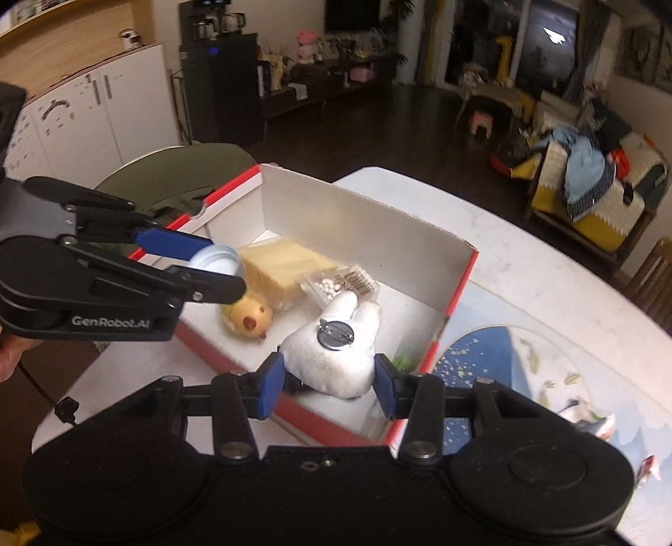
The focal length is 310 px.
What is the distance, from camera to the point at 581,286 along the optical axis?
1.335 feet

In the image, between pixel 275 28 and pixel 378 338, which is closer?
pixel 378 338

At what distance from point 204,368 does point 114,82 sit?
5.734 feet

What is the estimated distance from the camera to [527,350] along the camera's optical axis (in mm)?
334

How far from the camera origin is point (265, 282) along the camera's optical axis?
31.1cm

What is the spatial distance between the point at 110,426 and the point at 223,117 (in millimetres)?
2265

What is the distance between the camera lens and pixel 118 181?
0.50 meters

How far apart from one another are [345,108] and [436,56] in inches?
87.81

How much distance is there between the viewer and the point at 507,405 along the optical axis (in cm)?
7.6

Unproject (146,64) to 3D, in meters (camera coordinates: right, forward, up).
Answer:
(-1.023, 1.181, 1.243)

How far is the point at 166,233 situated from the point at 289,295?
0.15 m

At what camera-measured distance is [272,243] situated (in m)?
0.36

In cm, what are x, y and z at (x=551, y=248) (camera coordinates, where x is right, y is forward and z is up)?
(39.8, 46.0, 6.9)

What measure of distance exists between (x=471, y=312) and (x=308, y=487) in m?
0.37

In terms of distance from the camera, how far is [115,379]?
11.44 inches

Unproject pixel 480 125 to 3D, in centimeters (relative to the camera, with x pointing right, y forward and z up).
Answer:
(156.3, 268.3, 168.4)

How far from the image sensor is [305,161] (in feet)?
6.64

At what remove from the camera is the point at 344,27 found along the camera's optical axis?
2.59 meters

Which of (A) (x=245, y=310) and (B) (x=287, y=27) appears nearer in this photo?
(A) (x=245, y=310)

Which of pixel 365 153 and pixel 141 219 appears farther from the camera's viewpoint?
pixel 365 153

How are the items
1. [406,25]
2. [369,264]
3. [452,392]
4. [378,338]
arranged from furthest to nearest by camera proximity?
[406,25], [369,264], [378,338], [452,392]

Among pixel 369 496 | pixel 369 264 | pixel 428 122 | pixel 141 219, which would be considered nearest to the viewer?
pixel 369 496

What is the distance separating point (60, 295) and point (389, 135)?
8.876 feet
